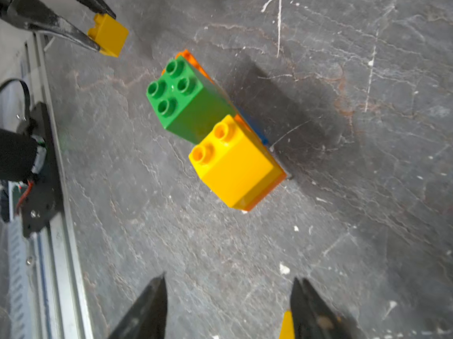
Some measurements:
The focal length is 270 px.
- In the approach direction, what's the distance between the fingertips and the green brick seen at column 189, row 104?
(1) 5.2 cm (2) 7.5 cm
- (2) 7.5 cm
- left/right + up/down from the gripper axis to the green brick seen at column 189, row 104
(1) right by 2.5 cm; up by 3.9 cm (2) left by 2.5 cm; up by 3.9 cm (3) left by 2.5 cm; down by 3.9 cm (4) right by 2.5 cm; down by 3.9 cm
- (2) left by 2.5 cm; up by 3.9 cm
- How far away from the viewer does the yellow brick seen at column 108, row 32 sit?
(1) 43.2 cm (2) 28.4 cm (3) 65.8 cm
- (2) 28.4 cm
